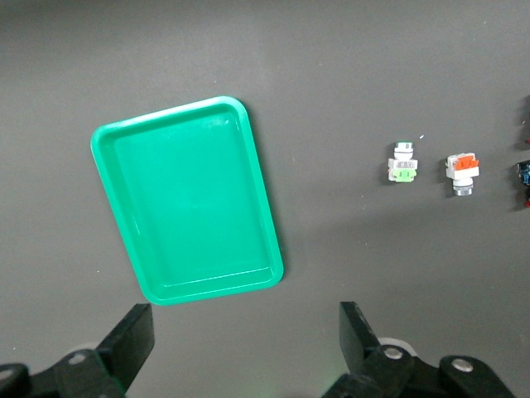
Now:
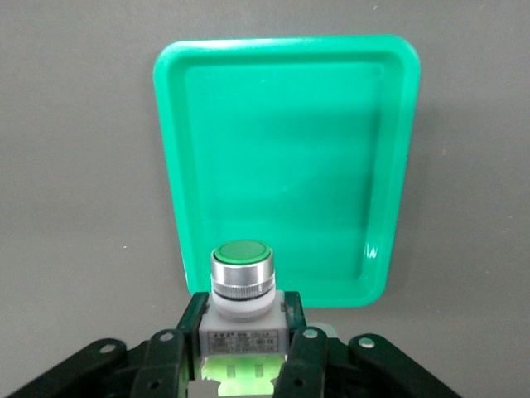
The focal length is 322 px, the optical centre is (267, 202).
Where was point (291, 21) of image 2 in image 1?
[169, 100]
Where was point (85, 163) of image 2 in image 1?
[63, 214]
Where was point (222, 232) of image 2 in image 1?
[161, 247]
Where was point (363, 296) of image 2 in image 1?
[271, 278]
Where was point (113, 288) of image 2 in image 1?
[95, 307]
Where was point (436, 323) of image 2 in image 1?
[345, 296]
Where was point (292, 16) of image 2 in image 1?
[168, 97]
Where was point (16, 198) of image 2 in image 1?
[23, 247]
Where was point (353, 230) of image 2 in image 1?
[251, 228]
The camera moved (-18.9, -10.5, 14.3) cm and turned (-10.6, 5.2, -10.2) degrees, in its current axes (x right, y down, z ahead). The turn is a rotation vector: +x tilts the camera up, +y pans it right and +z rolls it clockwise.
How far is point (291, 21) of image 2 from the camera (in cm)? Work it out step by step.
In image 1: (169, 100)
Lens distortion: small
With the camera's turn undone = (169, 100) rotated by (10.6, -5.2, 10.2) degrees = (154, 4)
Disparity in x = 154 - 291 = -137 px
Pixels from centre = 154 - 267 = -113 px
Depth = (focal length · move right - pixels from centre · move ahead) / disparity = (322 · (-18.9) - (-113) · 14.3) / (-137) = (-6085.8 - (-1615.9)) / (-137) = -4469.9 / (-137) = 32.6 cm
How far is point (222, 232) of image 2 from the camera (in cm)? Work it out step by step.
In image 1: (161, 247)
Lens distortion: small
With the camera's turn undone = (161, 247) rotated by (10.6, -5.2, 10.2) degrees = (127, 165)
Disparity in x = 127 - 222 = -95 px
Pixels from centre = 127 - 267 = -140 px
Depth = (focal length · move right - pixels from centre · move ahead) / disparity = (322 · (-18.9) - (-140) · 14.3) / (-95) = (-6085.8 - (-2002)) / (-95) = -4083.8 / (-95) = 43.0 cm
